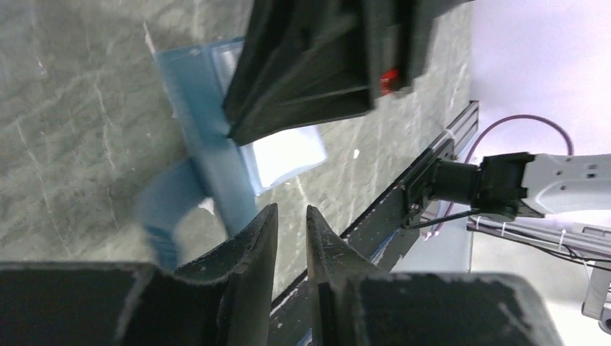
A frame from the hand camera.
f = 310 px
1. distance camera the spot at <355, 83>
146 mm.
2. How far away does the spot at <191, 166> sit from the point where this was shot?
181 mm.
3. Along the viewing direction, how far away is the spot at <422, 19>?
115 mm.
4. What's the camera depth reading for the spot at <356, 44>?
133 mm.
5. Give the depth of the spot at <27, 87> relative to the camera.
126 mm.
